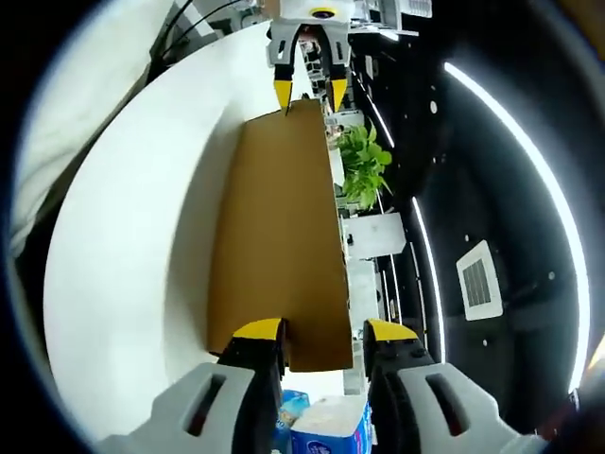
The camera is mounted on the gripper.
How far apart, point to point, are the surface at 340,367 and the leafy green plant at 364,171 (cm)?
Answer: 76 centimetres.
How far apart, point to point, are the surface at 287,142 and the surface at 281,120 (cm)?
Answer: 5 centimetres.
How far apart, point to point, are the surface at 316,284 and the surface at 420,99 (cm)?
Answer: 408 centimetres.
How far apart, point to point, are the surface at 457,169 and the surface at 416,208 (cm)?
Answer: 178 centimetres.
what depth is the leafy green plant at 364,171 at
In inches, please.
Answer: 30 inches.
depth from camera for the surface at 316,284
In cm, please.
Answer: 13 centimetres.
